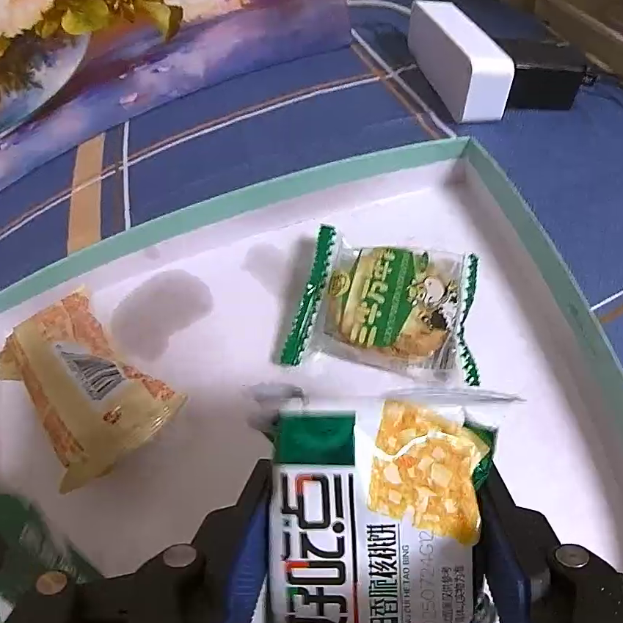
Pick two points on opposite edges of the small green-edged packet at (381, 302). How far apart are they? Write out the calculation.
Actual size ~ 6.9 cm
Edges: (302, 294), (468, 312)
Size in the image = sqrt((468 - 302)**2 + (312 - 294)**2) = 167 px
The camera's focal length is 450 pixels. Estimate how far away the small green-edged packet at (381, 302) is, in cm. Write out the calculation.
Depth = focal length * actual size / size in the image = 450 * 6.9 / 167 = 18.6 cm
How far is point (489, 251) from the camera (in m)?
0.211
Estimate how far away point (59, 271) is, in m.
0.194
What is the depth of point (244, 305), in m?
0.205
